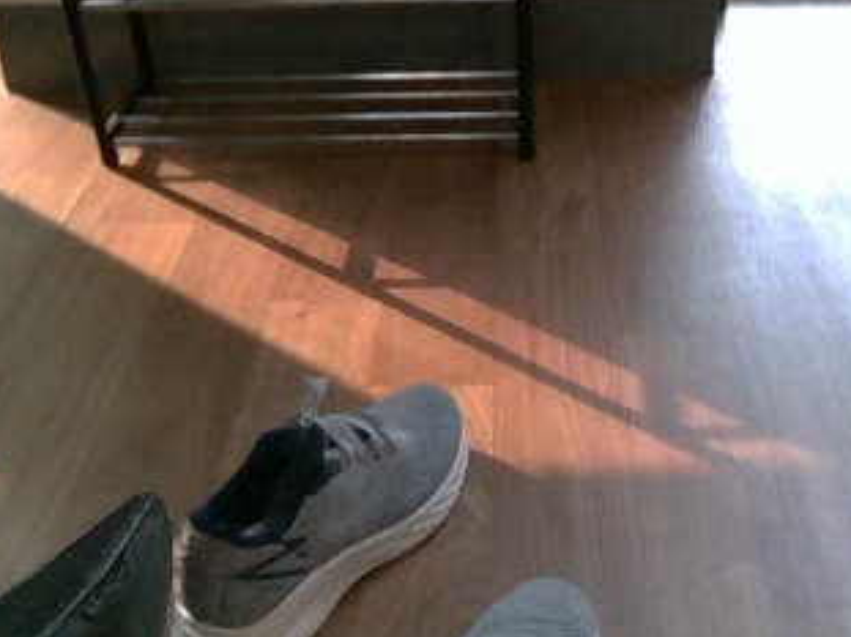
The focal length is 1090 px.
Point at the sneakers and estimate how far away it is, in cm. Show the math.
Location: (318, 520)
Endpoints: (248, 453), (360, 578)
Apparent size = √((360 − 248)² + (578 − 453)²) = 168 px
Actual size ≈ 11.1 cm
Depth = focal length × actual size ÷ apparent size = 1090 × 11.1 ÷ 168 = 72.0 cm
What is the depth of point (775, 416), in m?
0.882
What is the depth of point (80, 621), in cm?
8.1
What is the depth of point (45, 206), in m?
1.195
